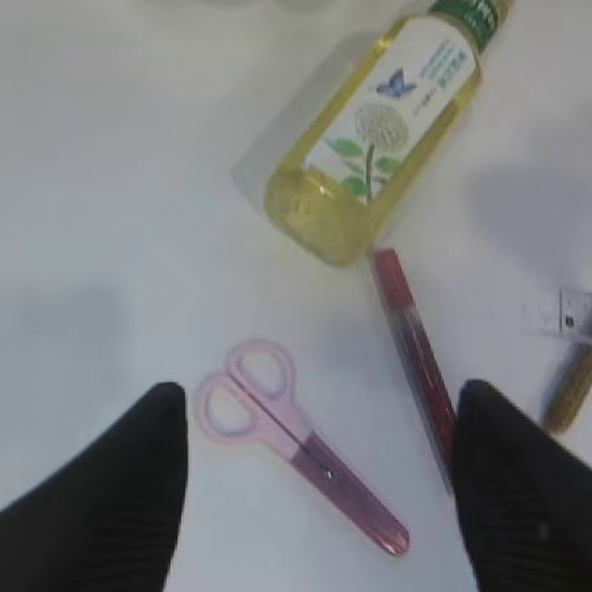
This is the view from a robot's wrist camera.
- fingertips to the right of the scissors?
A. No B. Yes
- B
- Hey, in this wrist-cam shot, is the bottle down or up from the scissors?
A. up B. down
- A
